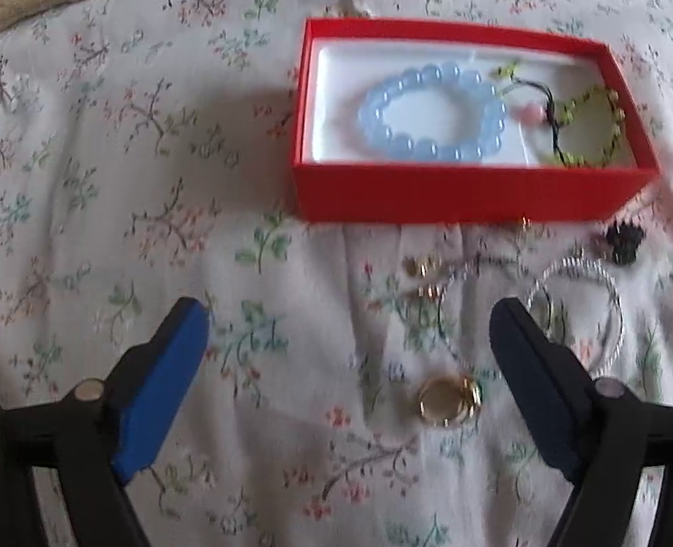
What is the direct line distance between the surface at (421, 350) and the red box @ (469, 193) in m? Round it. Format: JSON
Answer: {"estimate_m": 0.08}
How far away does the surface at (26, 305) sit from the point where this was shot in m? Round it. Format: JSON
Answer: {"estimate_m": 0.22}
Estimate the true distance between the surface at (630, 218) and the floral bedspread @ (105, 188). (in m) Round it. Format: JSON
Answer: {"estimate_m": 0.32}
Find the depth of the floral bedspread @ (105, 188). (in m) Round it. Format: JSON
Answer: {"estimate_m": 0.23}
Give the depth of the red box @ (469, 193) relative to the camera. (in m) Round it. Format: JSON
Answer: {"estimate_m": 0.18}
